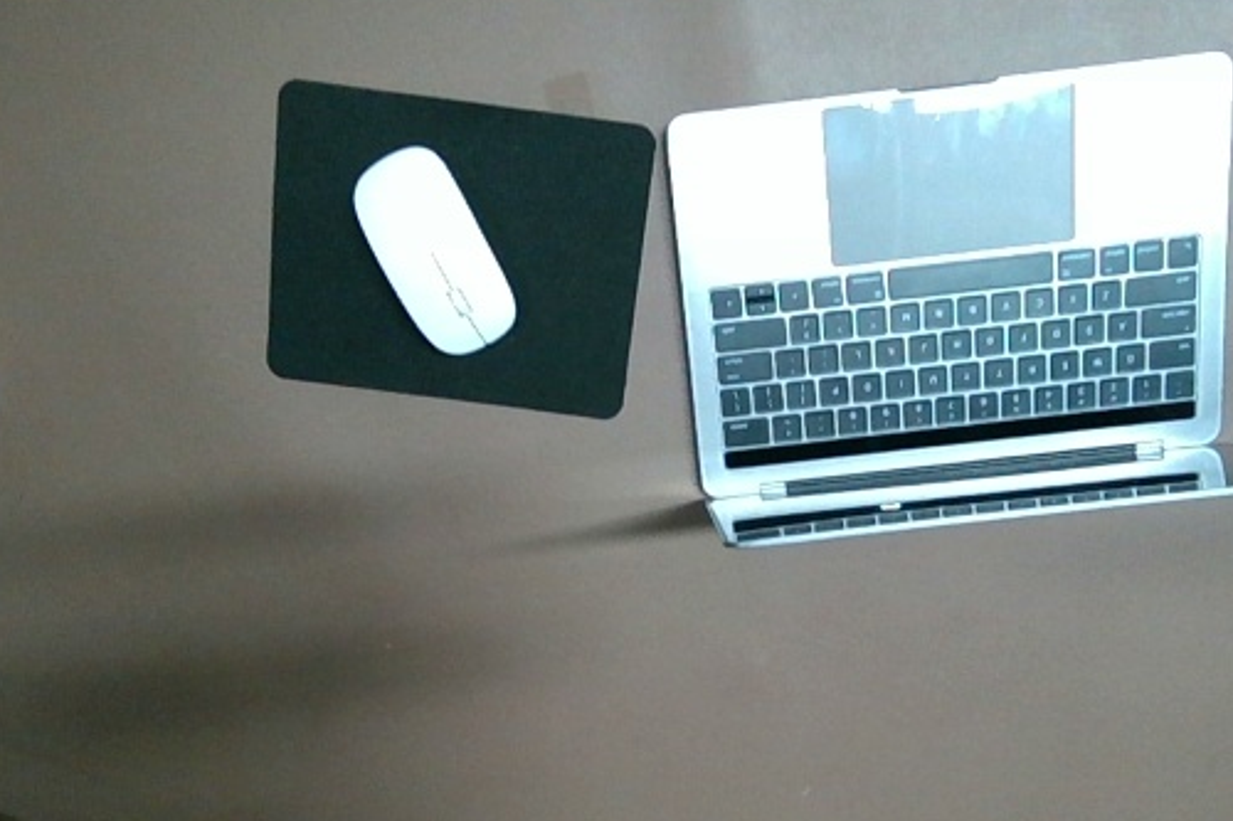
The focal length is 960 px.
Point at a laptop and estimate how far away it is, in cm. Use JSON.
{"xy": [955, 292], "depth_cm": 53.2}
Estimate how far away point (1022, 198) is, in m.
0.520
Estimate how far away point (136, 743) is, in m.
0.604
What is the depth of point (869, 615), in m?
0.582
